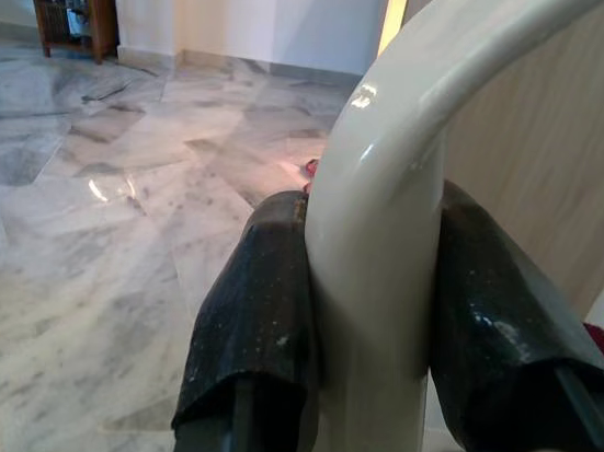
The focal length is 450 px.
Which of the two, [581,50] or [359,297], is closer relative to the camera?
[359,297]

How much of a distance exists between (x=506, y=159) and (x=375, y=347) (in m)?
0.84

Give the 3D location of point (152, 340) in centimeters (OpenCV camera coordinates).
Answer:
(-33.9, 26.1, 102.3)

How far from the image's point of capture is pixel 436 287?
0.07m

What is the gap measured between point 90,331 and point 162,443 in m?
0.34

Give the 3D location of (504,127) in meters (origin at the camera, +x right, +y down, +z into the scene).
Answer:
(0.364, -0.178, 0.782)

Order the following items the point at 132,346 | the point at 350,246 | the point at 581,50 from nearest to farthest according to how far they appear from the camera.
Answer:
the point at 350,246
the point at 581,50
the point at 132,346

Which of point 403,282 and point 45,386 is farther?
point 45,386

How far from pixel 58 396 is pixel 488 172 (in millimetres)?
931

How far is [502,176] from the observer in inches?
32.45

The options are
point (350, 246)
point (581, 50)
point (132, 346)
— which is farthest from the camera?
point (132, 346)

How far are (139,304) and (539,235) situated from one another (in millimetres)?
926

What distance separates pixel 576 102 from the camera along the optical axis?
0.75 metres

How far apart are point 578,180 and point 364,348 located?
0.90m

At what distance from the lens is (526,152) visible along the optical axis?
2.618 ft

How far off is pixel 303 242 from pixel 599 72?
2.826ft

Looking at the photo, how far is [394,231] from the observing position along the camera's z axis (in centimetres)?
6.1

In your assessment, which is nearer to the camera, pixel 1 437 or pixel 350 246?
pixel 350 246

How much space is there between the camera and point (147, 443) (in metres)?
0.82

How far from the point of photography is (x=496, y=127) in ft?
2.57

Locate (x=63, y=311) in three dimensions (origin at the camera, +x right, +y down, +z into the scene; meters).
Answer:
(-0.566, 0.202, 1.064)

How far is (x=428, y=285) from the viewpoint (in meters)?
0.07

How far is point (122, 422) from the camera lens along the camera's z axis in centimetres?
84.7
